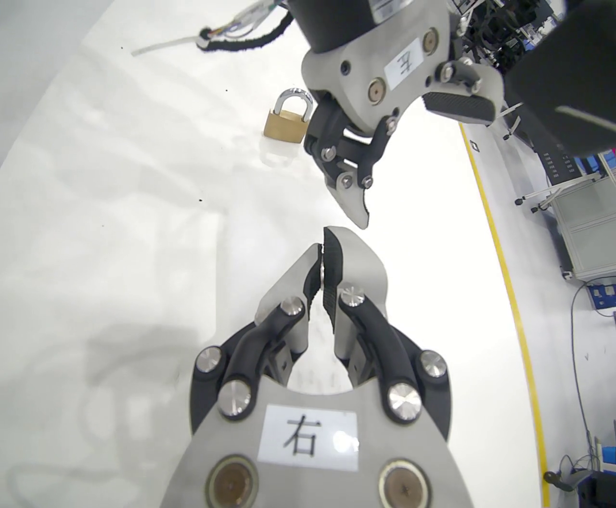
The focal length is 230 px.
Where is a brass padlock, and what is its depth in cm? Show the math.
Position in the image: (285, 126)
Edge pixels: (282, 140), (297, 88)
Size in the image = √((297 − 282)² + (140 − 88)²) = 54 px
Physical size ≈ 5.8 cm
Distance from the camera = focal length × physical size ÷ size in the image = 230 × 5.8 ÷ 54 = 24.7 cm
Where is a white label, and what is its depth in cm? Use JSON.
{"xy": [298, 436], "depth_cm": 4.9}
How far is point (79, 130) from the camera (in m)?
0.18
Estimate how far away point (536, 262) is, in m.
2.05
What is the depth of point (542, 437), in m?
1.34
